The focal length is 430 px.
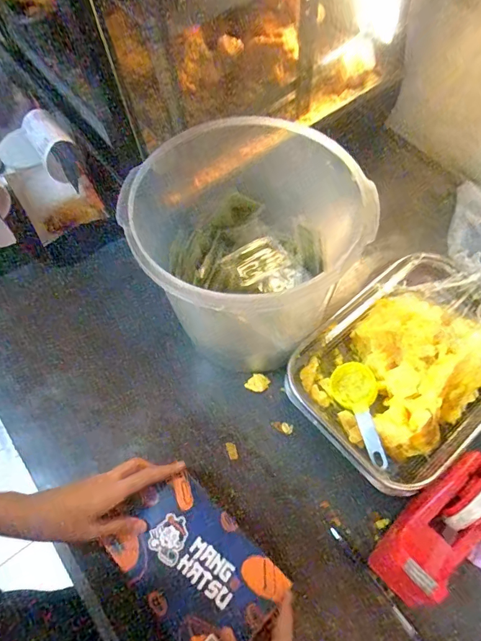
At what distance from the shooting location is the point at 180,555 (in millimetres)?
438

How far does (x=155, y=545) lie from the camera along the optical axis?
44.3 centimetres

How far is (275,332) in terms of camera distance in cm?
58.2

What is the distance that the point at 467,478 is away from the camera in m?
0.427

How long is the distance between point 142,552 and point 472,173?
26.78 inches

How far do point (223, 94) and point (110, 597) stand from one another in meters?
0.664

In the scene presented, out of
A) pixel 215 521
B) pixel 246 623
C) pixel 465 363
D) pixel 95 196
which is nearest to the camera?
pixel 246 623

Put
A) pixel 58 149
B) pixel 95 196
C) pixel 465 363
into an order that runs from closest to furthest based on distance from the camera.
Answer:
1. pixel 465 363
2. pixel 58 149
3. pixel 95 196

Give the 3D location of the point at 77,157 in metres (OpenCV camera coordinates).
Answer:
(-0.240, -0.240, 0.646)

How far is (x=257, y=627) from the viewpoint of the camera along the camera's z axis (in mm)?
404

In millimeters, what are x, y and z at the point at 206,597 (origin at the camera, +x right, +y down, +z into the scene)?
(-33, 274, 421)

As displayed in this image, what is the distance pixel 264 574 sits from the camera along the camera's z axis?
42.8 centimetres

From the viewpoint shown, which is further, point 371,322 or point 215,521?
point 371,322

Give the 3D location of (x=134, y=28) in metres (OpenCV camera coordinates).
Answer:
(-0.130, -0.360, 0.543)

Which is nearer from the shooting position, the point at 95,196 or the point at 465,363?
the point at 465,363

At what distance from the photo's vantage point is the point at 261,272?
580 mm

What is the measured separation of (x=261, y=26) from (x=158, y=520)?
622mm

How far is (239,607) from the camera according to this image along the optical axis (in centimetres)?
41.6

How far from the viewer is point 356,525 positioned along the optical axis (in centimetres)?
49.2

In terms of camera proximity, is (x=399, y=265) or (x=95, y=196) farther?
(x=95, y=196)

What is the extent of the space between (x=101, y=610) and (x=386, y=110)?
0.786m

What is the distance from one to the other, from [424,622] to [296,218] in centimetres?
49.2

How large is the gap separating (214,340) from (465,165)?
466 mm
